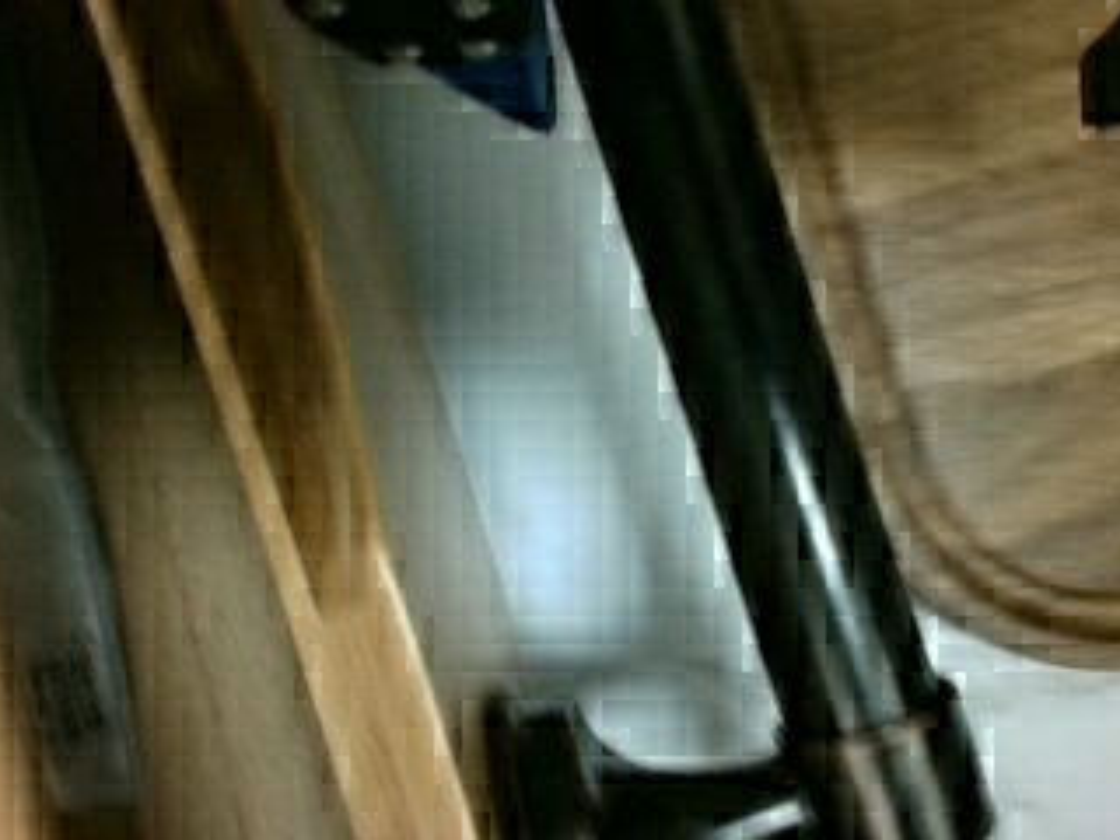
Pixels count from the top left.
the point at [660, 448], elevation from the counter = 0 millimetres
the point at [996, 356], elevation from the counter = 15 millimetres
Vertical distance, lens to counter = 228 millimetres
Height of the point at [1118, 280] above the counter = 15 millimetres
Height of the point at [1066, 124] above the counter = 15 millimetres
